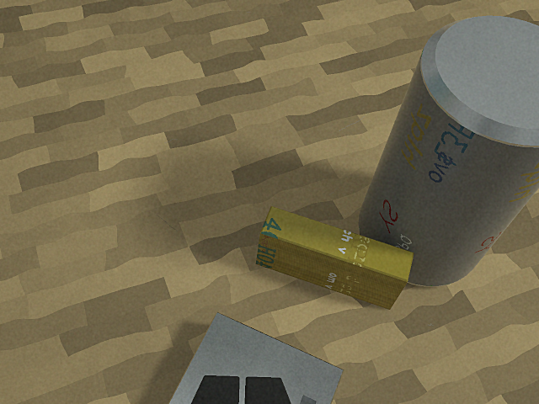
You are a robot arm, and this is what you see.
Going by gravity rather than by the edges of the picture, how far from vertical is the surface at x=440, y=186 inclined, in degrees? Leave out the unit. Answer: 0
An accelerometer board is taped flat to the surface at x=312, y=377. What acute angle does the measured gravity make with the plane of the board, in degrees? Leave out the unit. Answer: 90
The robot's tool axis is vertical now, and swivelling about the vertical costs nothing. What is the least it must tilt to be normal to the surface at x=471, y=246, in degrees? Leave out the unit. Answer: 90
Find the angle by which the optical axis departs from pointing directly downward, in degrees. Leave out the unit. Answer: 33
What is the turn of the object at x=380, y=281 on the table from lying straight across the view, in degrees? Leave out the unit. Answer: 18
